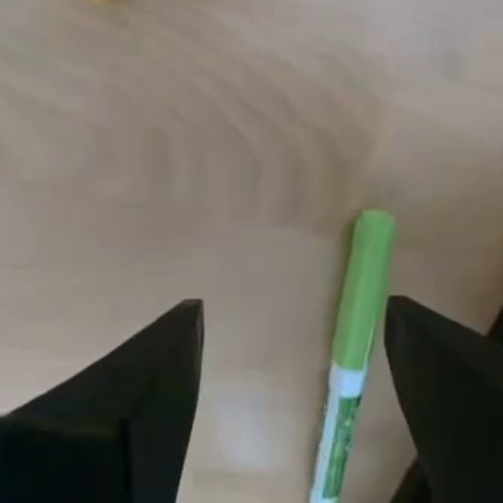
Compared with the fingertips, the green marker at (373, 235) sits off to the side by 3.1 cm right.
The z-distance from the camera to the green marker at (373, 235) is 15.7 cm.
